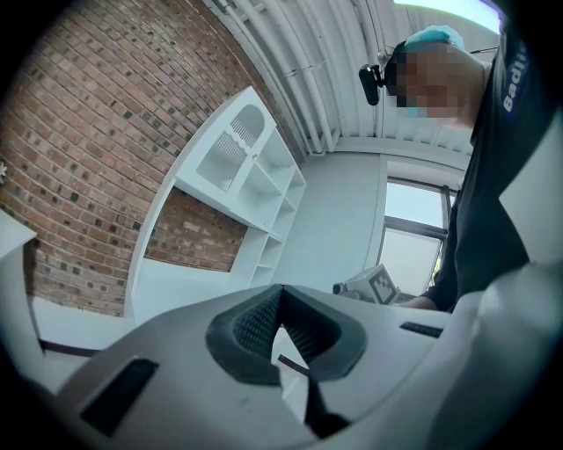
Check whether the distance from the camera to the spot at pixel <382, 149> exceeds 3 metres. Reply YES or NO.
NO.
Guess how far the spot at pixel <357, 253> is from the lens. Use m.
Estimated at 1.23 metres.
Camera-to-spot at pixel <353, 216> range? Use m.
Close to 1.38 metres.
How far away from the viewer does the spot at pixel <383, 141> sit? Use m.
The spot at pixel <383, 141> sits about 1.42 metres away.
